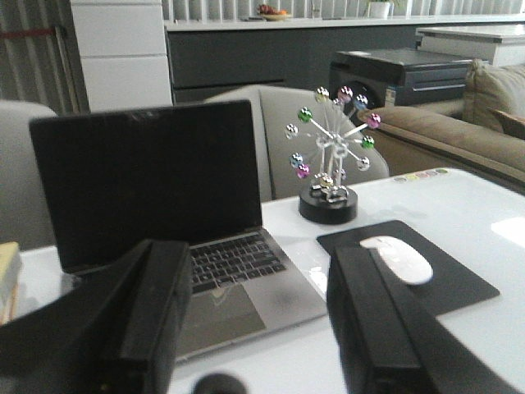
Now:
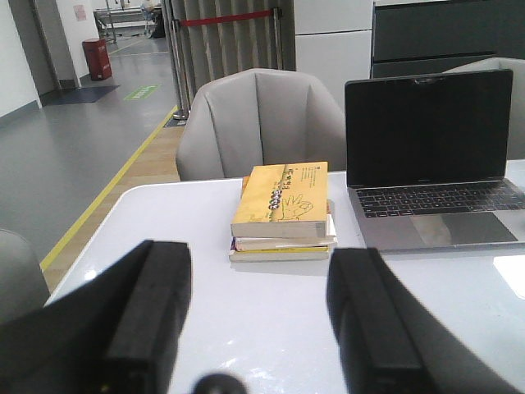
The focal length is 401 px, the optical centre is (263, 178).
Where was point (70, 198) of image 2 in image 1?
out of view
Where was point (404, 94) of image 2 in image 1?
[121, 136]
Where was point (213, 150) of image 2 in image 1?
out of view
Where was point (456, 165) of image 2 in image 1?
[206, 219]
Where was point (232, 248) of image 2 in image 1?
out of view
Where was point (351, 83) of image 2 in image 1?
[39, 122]
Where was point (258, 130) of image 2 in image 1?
out of view
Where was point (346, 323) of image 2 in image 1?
on the gripper
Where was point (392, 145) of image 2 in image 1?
[117, 205]
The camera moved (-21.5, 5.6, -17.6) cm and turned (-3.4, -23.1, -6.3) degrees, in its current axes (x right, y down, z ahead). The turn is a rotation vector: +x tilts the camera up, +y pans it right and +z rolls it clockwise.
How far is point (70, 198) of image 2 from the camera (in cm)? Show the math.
Match in image 1: out of view, so can't triangulate
Estimated depth ≈ 252.9 cm
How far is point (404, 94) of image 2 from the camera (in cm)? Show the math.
Match in image 1: (121, 136)
Lens distortion: small
With the camera's turn undone = (121, 136) rotated by (3.4, 23.1, 6.3) degrees = (294, 108)
Parallax in x = 294 - 404 = -110 px
Pixels from centre = 294 - 263 = 31 px
Depth = (focal length · move right - pixels from centre · move ahead) / parallax = (401 · (-21.5) - 31 · (-17.6)) / (-110) = (-8621.5 - (-545.6)) / (-110) = -8075.9 / (-110) = 73.4 cm
